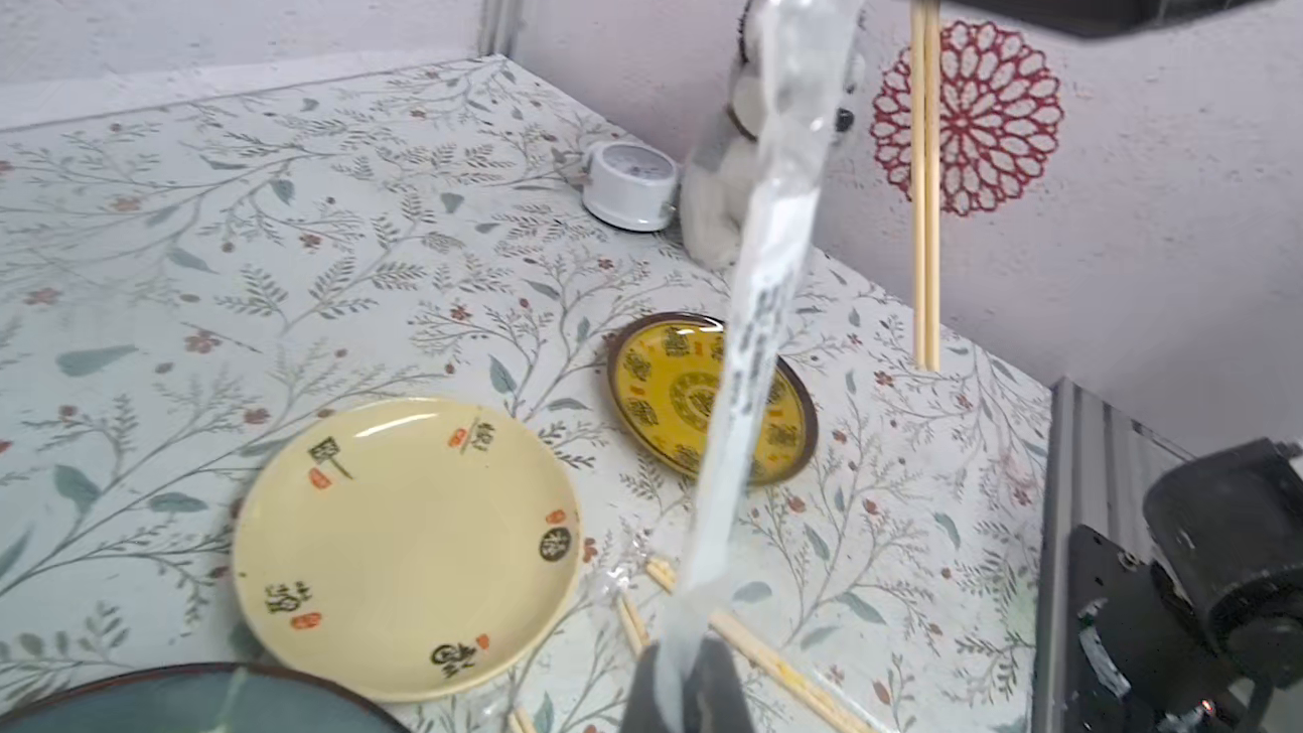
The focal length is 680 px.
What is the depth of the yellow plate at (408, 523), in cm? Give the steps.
Actual size: about 14.5 cm
Edges: (407, 400), (407, 701)
Apparent size = 701 - 400 = 301 px
Depth = focal length * actual size / apparent size = 680 * 14.5 / 301 = 32.8 cm
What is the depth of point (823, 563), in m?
0.415
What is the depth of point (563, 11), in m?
0.850
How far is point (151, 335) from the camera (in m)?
0.364
